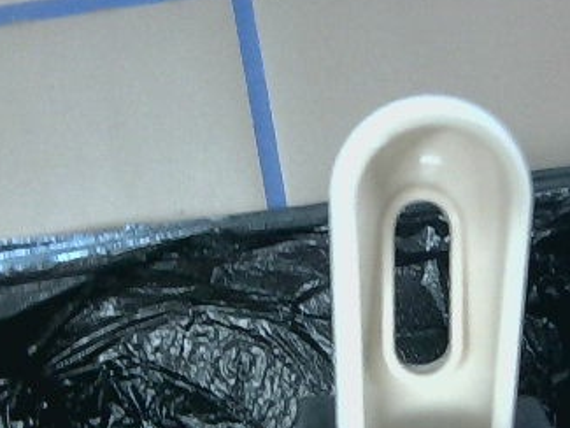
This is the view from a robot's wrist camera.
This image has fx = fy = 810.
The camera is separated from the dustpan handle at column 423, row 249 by thirty-nine centimetres.
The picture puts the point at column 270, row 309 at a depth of thirty-eight centimetres.
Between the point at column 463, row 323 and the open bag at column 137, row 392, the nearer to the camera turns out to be the point at column 463, row 323.
